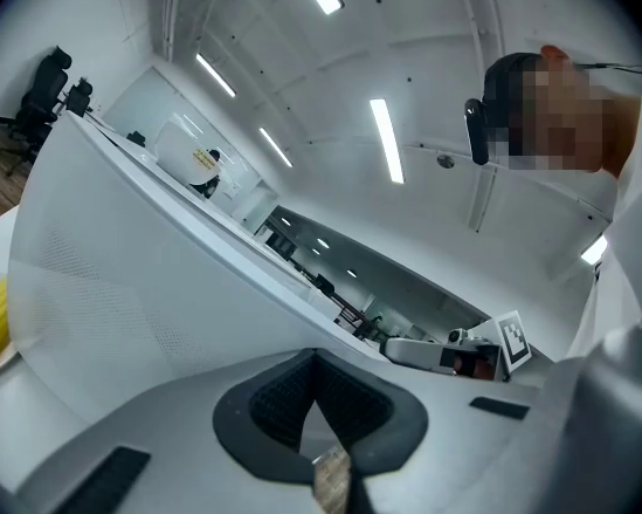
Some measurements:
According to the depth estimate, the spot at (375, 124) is 2.74 m from the camera.
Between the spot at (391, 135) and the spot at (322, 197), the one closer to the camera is the spot at (391, 135).
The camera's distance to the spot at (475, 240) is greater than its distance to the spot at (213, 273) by 2.64 m.
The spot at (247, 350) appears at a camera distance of 0.09 m.
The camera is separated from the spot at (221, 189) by 4.40 m.
